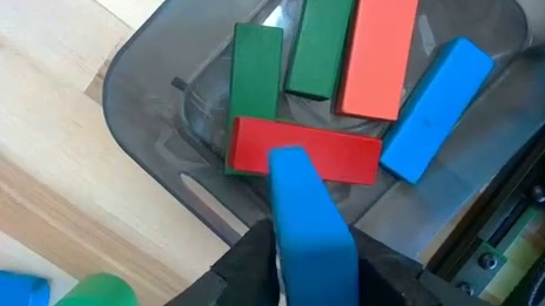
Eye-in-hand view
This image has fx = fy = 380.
Q: As seen in the photo, which lies farther from the camera: the blue block at (x=310, y=235) or point (x=20, y=226)?
A: Point (x=20, y=226)
Q: As seen in the photo, which lies farther from the camera: point (x=267, y=296) or point (x=522, y=244)?
A: Point (x=522, y=244)
Q: how far is the blue block at (x=310, y=235) from point (x=33, y=87) in real life
A: ~0.188 meters
Q: How far into the scene is point (x=376, y=129), counting from the camera?
A: ~0.208 meters
Q: Distance of point (x=260, y=7) from the lens?
A: ~0.206 meters
Q: What's the depth of point (x=33, y=87) in this frame?
A: ~0.201 meters
Q: depth of point (x=544, y=160)
A: ~0.202 meters
